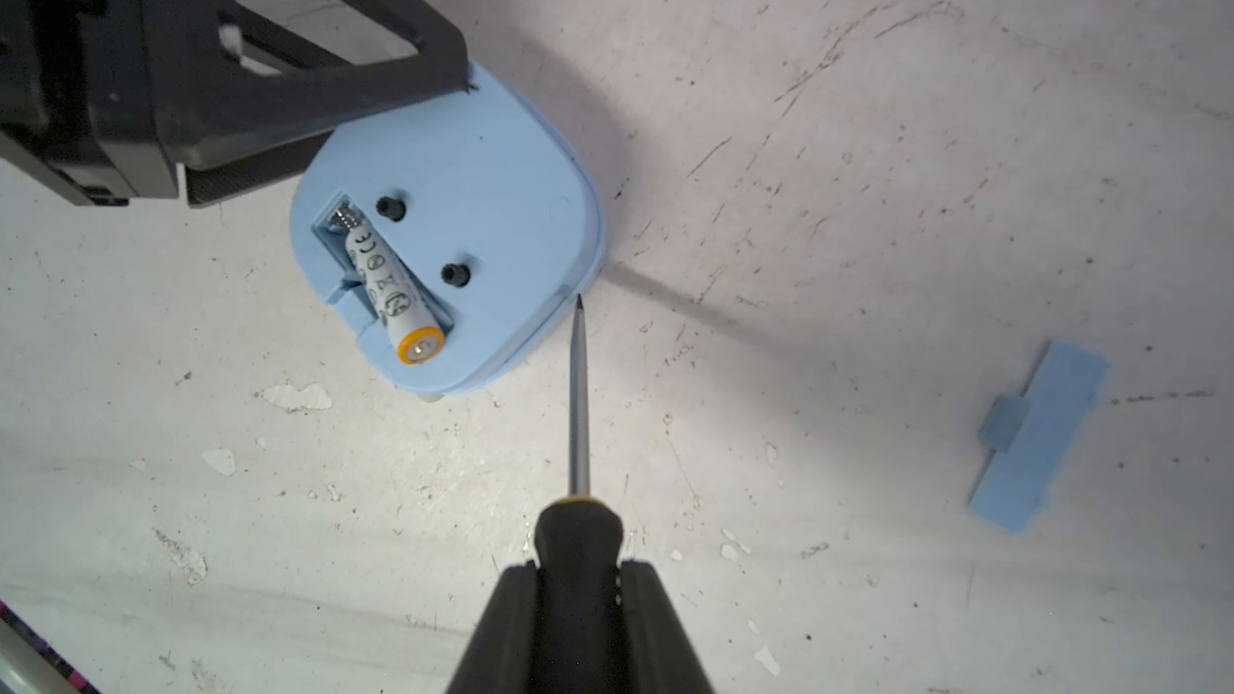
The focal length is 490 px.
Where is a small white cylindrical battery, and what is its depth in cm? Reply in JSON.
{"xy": [389, 284], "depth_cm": 15.1}
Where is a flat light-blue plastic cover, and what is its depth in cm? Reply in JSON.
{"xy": [1038, 433], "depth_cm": 15.2}
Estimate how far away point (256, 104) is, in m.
0.104
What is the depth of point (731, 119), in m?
0.173
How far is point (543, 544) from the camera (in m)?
0.091
